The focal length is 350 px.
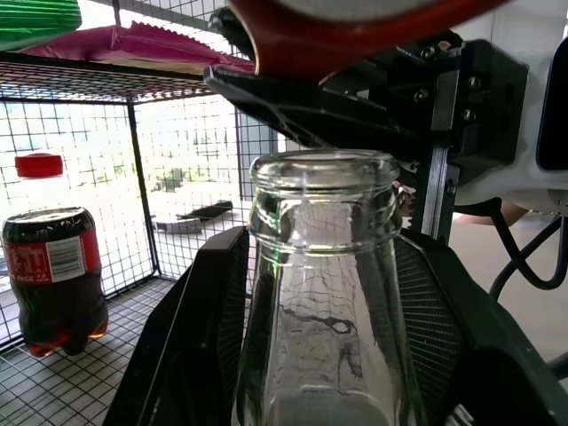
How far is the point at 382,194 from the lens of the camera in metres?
0.07

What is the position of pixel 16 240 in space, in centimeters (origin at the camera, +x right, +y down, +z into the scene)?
(-18.8, 2.0, 24.1)

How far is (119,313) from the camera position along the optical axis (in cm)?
34.3

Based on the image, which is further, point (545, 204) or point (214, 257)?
point (545, 204)

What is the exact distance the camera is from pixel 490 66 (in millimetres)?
102

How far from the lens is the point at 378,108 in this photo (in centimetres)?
11.2

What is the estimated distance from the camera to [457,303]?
0.06 metres

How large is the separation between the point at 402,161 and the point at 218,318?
8.9 cm

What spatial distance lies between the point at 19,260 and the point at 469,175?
285 millimetres

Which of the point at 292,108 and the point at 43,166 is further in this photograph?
the point at 43,166

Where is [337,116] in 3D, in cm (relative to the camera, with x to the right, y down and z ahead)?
(1.5, -2.7, 9.9)

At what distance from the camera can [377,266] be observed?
0.07 meters

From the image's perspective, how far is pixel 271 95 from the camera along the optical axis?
0.09 metres

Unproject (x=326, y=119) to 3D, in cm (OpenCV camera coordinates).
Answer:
(1.1, -2.6, 9.8)

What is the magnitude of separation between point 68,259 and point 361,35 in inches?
10.89

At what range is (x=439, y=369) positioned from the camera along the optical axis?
66mm

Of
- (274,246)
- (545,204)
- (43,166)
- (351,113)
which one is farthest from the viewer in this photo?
(43,166)

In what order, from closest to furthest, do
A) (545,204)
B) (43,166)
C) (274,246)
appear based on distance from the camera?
(274,246), (545,204), (43,166)

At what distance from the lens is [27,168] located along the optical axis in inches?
9.63

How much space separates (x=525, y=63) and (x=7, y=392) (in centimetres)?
35.3

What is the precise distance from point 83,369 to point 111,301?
10.5 centimetres

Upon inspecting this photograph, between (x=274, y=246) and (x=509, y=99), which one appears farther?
(x=509, y=99)

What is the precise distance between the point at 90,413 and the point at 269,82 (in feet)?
0.82
